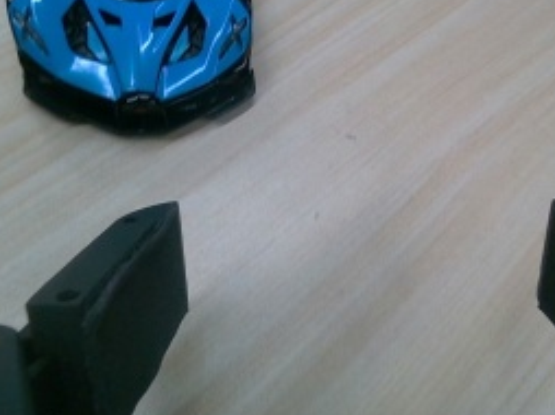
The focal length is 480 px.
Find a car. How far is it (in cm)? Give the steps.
Location: (132, 25)
Endpoints: (12, 24), (252, 24)
Apparent span = 252 - 12 = 240 px
Real span ~ 6.5 cm
Depth = focal length * real span / apparent span = 480 * 6.5 / 240 = 13.0 cm
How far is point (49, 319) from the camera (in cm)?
6.2
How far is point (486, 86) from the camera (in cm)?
18.4
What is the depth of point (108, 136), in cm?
14.2
